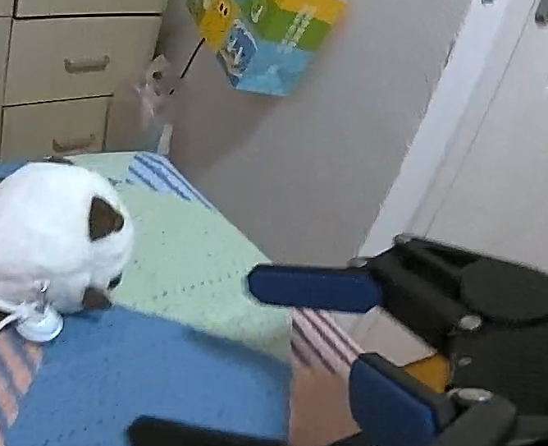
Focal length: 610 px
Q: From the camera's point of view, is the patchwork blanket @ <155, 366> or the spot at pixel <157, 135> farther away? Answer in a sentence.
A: As for the spot at pixel <157, 135> and the patchwork blanket @ <155, 366>, the farther away is the spot at pixel <157, 135>.
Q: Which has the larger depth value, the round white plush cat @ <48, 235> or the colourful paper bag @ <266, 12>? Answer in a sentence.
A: Of the pair the round white plush cat @ <48, 235> and the colourful paper bag @ <266, 12>, the one farther out is the colourful paper bag.
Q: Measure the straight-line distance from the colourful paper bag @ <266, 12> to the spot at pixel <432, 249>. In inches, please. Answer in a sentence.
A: The Euclidean distance from the colourful paper bag @ <266, 12> to the spot at pixel <432, 249> measures 27.2 inches.
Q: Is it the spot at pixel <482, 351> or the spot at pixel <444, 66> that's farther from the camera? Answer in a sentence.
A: Of the pair the spot at pixel <482, 351> and the spot at pixel <444, 66>, the one farther out is the spot at pixel <444, 66>.
